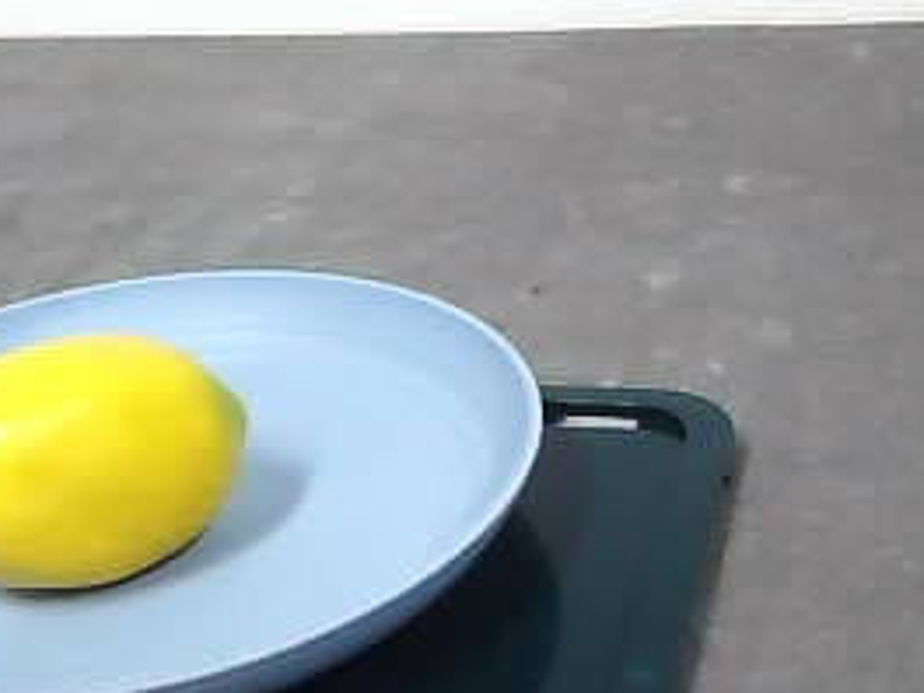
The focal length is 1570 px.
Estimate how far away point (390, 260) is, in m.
0.54
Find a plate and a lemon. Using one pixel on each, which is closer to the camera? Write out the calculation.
Plate: at (390, 407), depth: about 41.4 cm
Lemon: at (61, 467), depth: about 33.7 cm
Depths: 33.7 < 41.4
Answer: lemon
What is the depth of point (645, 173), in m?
0.59
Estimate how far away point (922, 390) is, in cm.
43.1
